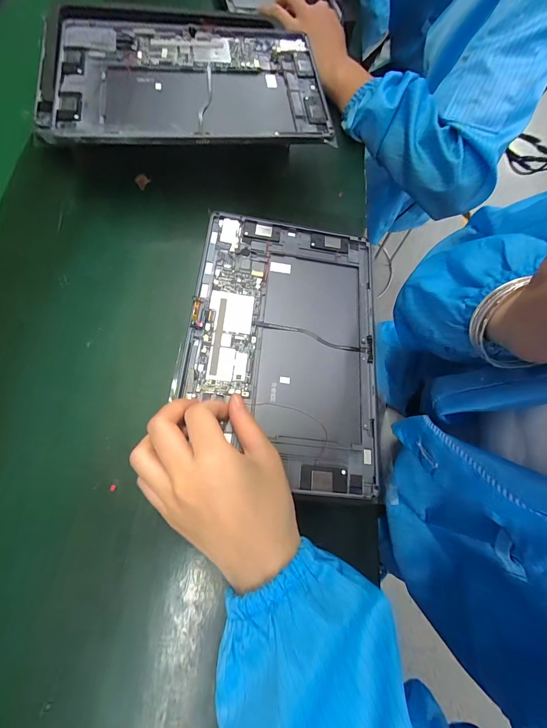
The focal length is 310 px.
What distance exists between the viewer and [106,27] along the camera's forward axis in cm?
32.7

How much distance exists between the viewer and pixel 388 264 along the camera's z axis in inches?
49.21

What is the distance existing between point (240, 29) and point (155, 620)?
0.57 m

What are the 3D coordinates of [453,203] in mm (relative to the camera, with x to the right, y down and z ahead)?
(230, -207, 404)

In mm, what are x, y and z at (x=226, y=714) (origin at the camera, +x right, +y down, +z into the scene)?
(-26, 198, 177)

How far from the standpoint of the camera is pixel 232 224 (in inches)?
12.53

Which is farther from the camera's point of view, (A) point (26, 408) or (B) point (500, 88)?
(B) point (500, 88)

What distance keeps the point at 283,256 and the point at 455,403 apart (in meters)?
0.20

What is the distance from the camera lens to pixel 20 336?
28.5cm

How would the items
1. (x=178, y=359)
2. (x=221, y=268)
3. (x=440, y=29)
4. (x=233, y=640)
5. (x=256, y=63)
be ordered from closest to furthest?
1. (x=233, y=640)
2. (x=178, y=359)
3. (x=221, y=268)
4. (x=256, y=63)
5. (x=440, y=29)

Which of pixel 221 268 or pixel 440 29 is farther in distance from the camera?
pixel 440 29

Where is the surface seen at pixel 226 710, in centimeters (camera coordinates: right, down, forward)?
(-2.7, 19.7, 17.8)

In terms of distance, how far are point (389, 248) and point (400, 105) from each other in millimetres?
886

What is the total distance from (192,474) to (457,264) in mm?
246

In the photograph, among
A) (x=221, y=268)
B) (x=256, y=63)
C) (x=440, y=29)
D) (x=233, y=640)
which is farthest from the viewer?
(x=440, y=29)

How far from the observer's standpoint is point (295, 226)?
32.4 centimetres

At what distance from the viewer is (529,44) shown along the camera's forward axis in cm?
32.7

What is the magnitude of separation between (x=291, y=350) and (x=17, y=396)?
24.0 cm

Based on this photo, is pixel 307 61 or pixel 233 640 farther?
pixel 307 61

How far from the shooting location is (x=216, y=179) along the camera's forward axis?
348 millimetres

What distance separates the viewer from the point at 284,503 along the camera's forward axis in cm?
20.1

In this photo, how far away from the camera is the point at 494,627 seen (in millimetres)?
232

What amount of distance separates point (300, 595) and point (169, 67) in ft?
1.54
